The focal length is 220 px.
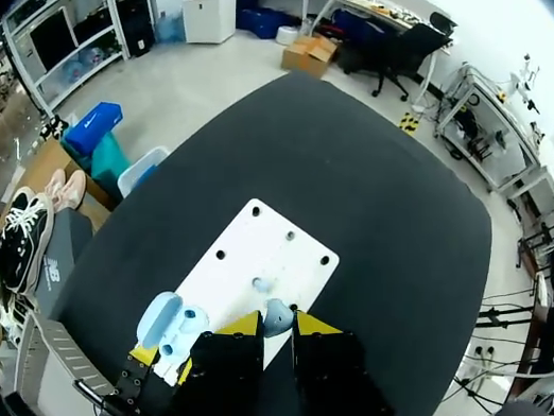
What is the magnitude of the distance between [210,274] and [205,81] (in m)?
1.857

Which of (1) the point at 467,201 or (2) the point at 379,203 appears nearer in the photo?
(2) the point at 379,203

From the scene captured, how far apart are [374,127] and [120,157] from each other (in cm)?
124.3

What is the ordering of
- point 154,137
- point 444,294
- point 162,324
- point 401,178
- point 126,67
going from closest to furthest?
point 162,324, point 444,294, point 401,178, point 154,137, point 126,67

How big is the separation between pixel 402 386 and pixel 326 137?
0.480m

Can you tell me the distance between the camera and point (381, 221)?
354 mm

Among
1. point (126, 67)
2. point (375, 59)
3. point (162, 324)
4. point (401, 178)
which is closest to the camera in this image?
point (162, 324)

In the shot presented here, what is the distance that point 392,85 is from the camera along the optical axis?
6.275 feet

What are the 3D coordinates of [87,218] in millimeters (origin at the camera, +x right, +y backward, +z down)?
(-598, -521, 15)

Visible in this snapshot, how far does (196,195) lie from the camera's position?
1.115 feet

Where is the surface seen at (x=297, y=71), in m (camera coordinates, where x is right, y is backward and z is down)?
(0.054, -0.519, -0.368)

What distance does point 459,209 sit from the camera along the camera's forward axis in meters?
0.393

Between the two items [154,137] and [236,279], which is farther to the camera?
[154,137]

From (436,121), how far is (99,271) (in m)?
2.619

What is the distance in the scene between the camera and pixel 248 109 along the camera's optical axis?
0.431 m

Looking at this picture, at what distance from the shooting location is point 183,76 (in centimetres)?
164.7

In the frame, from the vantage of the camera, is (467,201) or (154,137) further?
(154,137)

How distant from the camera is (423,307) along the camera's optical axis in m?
0.297

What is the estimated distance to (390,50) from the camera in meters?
1.303

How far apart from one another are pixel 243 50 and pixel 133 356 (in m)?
2.515

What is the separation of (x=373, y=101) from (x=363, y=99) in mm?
97

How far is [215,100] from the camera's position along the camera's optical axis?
1.526 meters

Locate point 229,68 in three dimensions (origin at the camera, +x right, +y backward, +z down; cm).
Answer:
(-42.4, -172.2, -128.0)
